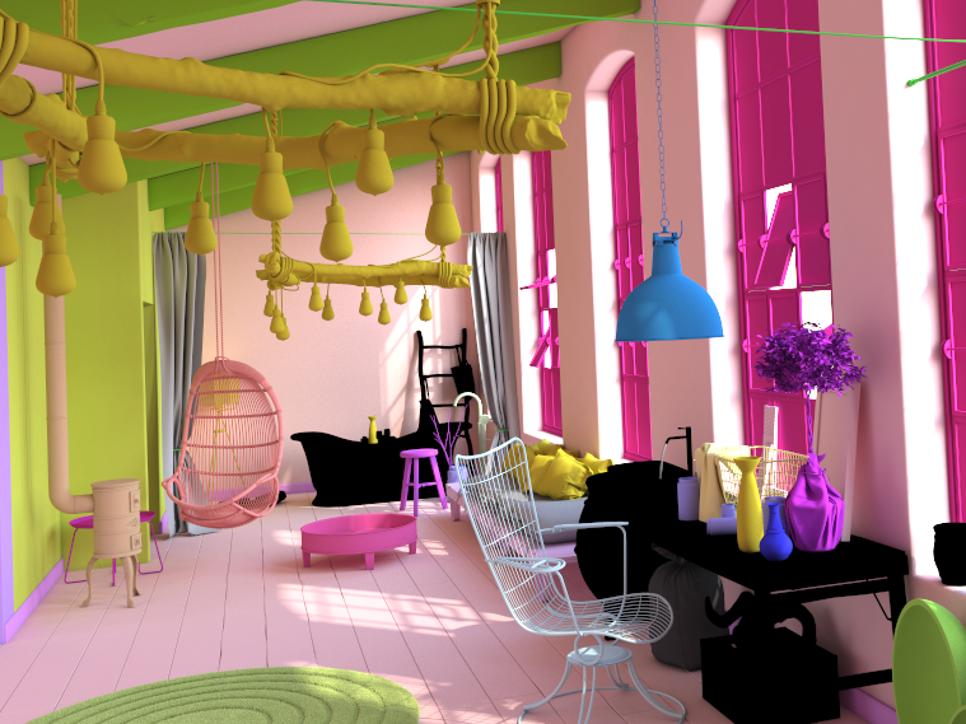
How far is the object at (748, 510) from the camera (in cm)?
470.0
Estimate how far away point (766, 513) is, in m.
4.76
